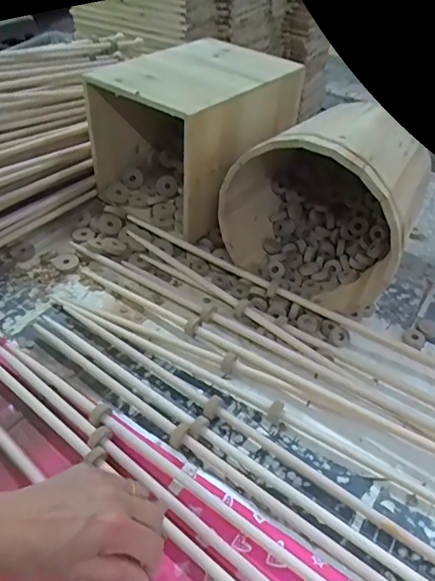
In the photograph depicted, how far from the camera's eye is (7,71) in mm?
673

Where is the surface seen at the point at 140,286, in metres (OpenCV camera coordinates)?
(-0.107, -0.006, 0.646)

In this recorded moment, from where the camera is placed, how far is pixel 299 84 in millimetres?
711

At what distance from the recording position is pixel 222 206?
0.588m

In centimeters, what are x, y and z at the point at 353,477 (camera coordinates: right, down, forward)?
(13.6, 18.6, 46.1)

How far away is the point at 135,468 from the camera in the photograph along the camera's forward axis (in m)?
0.453

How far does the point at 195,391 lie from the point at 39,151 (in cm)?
42.1

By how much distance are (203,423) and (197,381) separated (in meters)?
0.067

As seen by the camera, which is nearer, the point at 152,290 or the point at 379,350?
the point at 379,350

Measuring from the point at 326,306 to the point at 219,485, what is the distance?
0.890ft

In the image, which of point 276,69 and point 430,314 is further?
point 276,69

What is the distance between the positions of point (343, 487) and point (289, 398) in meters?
0.109

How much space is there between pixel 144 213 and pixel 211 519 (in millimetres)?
451

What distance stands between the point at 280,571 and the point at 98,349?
0.312 m

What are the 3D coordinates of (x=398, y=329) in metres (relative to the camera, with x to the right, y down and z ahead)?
(0.235, 0.050, 0.601)

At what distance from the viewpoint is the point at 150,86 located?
0.604m

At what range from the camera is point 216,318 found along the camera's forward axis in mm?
576

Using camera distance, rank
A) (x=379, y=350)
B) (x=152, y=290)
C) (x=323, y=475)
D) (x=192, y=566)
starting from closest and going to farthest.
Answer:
1. (x=192, y=566)
2. (x=323, y=475)
3. (x=379, y=350)
4. (x=152, y=290)

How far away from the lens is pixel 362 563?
40.6cm

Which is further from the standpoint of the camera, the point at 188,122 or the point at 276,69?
the point at 276,69

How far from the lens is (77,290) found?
2.092 feet

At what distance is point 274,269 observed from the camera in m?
0.632

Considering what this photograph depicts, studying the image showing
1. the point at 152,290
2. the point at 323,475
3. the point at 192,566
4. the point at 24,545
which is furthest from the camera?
the point at 152,290
